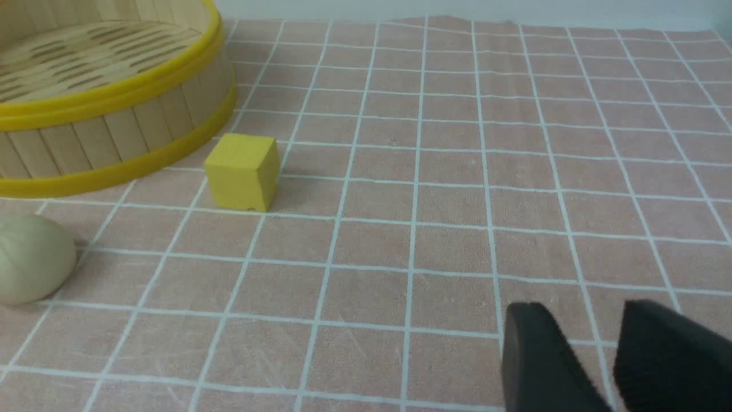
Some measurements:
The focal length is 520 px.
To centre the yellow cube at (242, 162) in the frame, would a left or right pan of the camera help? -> Left
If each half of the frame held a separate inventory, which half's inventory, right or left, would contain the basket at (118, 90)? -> Left
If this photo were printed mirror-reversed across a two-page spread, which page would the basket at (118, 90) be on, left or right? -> Right
